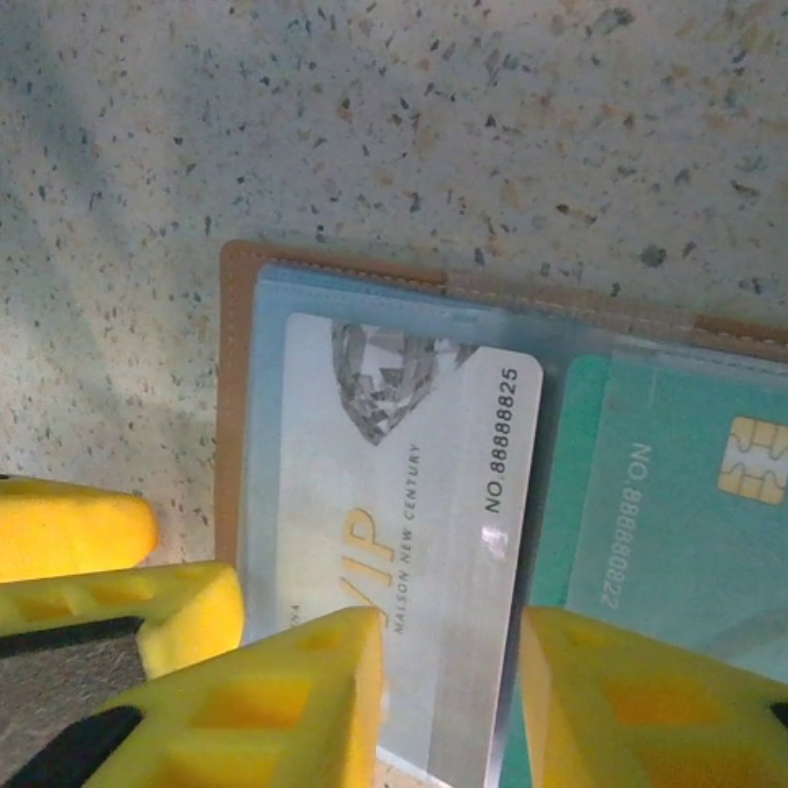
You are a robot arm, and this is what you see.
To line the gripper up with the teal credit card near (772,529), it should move 4.6 cm to the right and 1.6 cm up.
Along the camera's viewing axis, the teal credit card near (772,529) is 9.0 cm out.
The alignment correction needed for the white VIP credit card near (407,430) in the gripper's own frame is 0.8 cm to the left and 1.4 cm up.
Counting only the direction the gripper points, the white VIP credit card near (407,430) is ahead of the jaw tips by 3.7 cm.
